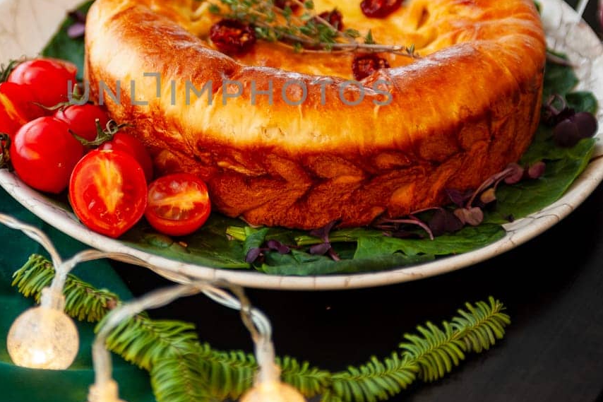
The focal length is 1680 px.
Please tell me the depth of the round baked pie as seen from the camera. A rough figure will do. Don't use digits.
eight hundred millimetres
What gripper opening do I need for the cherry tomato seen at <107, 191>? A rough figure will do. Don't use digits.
thirty-five millimetres
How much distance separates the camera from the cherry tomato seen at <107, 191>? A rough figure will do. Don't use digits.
seven hundred seventy-five millimetres
